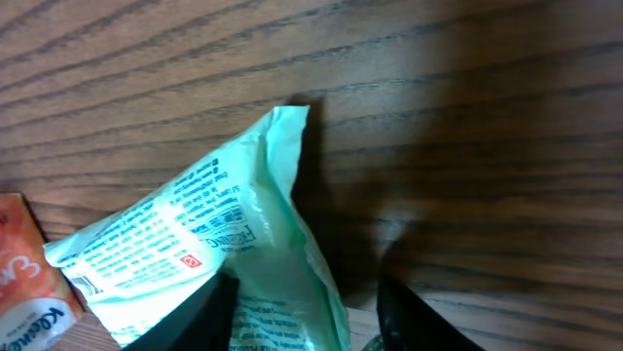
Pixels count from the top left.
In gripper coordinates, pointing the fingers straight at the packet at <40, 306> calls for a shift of 13cm to the left and 5cm down.
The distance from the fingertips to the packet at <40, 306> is 14cm.
